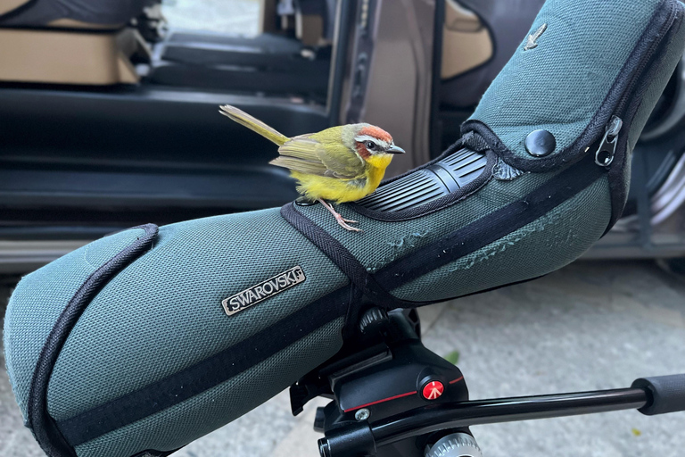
[request] Before the grasp: does the small bird near (328, 160) fit within a 2 cm grip aperture? Return a boolean.
[reply] False
[request] what is distance of the swarovski nameplate near (263, 290) to the camera
[reply] Approximately 37.7 cm
[request] How far does the swarovski nameplate near (263, 290) extend at its longest?
[reply] Approximately 4.9 cm
[request] What is the longest dimension of the black strap near (204, 370)?
[reply] Approximately 17.2 cm
[request] Estimate the distance between the camera and the black strap near (204, 370).
[reply] Approximately 36.5 cm
